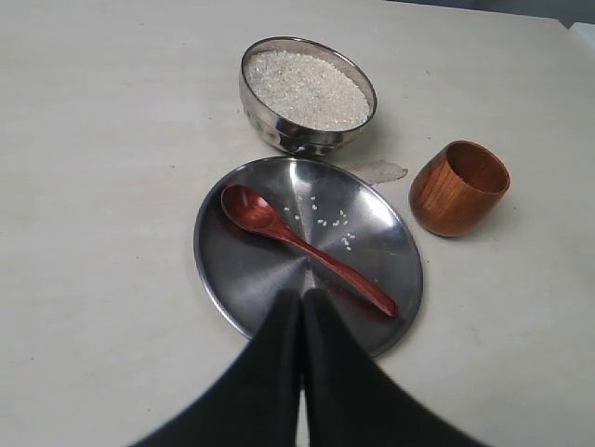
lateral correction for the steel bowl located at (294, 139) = left by 0.003m
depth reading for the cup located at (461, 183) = 0.415m
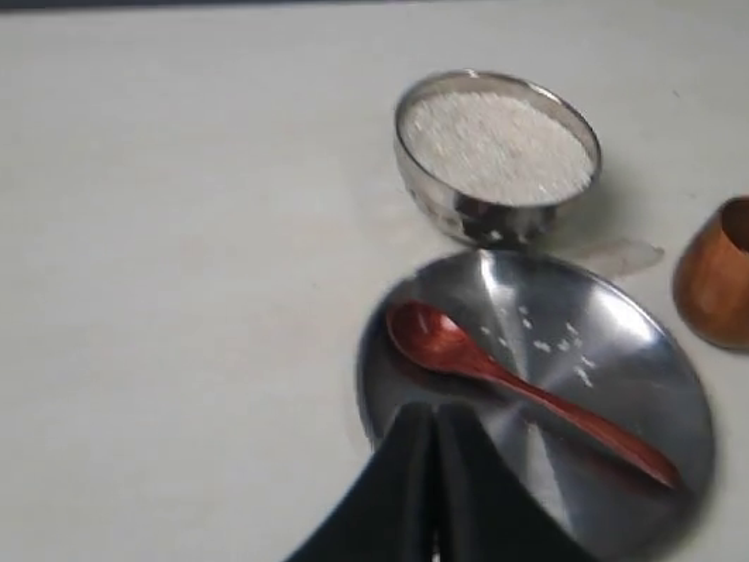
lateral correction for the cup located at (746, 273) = right by 0.187m
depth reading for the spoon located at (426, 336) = 0.410m
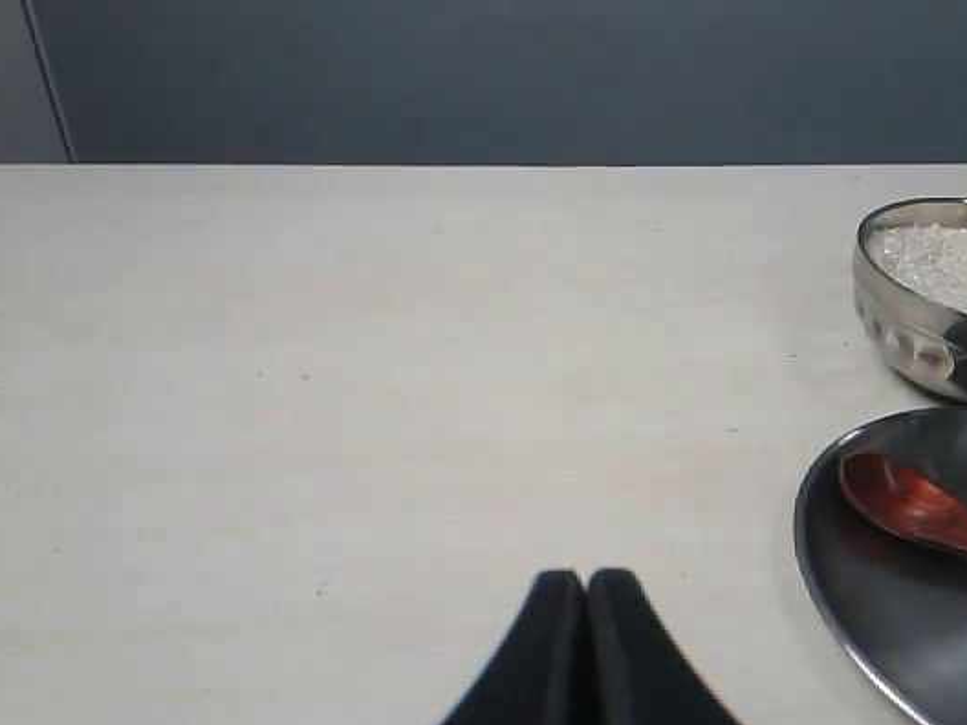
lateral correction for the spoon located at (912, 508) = right by 0.137m
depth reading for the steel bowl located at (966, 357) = 0.401m
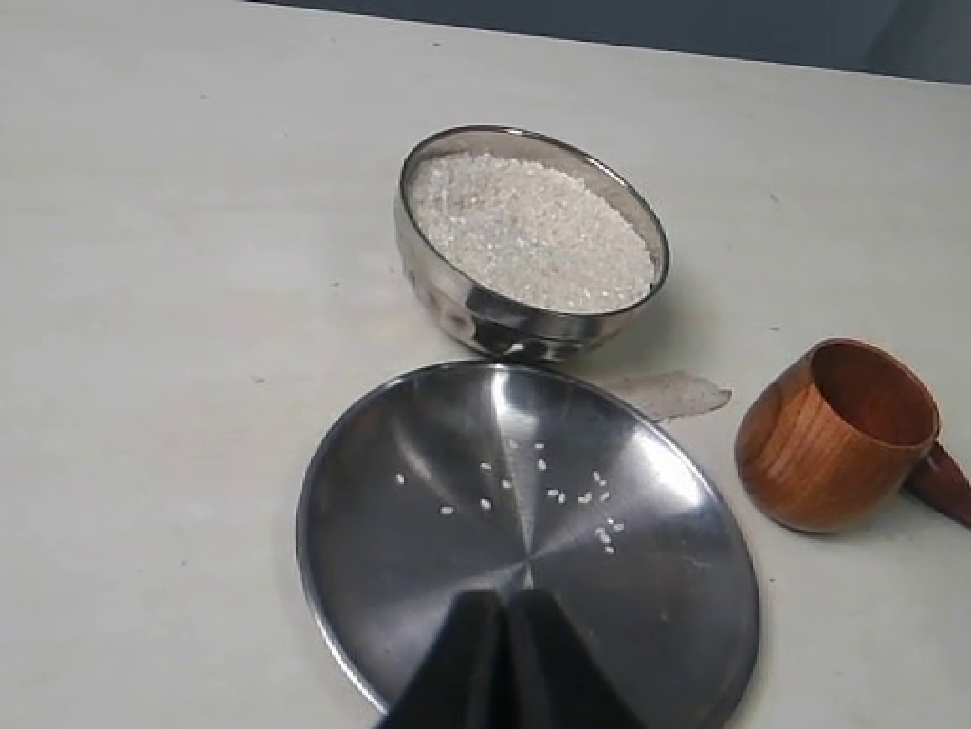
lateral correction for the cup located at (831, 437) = right by 0.151m
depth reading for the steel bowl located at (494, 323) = 0.425m
